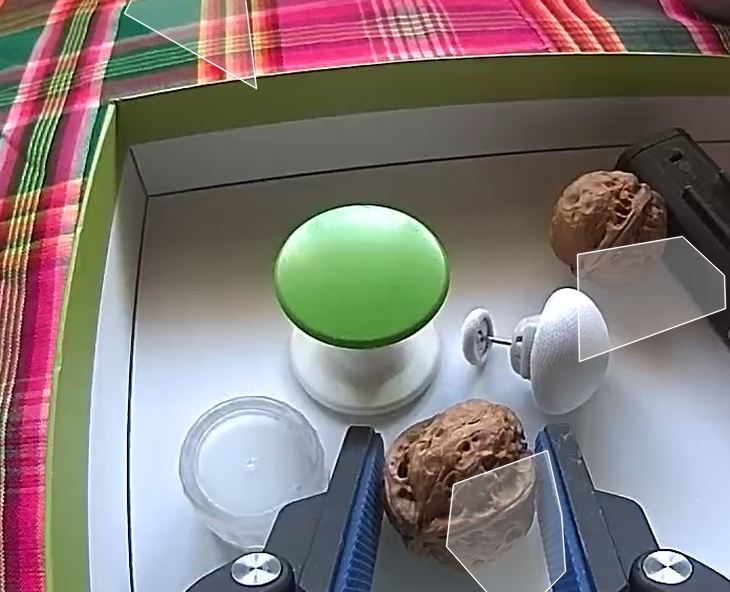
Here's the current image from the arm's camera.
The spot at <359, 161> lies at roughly 17.5 centimetres from the camera.
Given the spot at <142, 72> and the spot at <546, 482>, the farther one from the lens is the spot at <142, 72>.
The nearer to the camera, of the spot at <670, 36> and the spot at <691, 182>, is the spot at <691, 182>.
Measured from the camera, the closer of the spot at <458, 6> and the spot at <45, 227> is the spot at <45, 227>.
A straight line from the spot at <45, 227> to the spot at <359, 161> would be 9.4 centimetres long.
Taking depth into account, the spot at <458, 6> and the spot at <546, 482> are 19.8 centimetres apart.
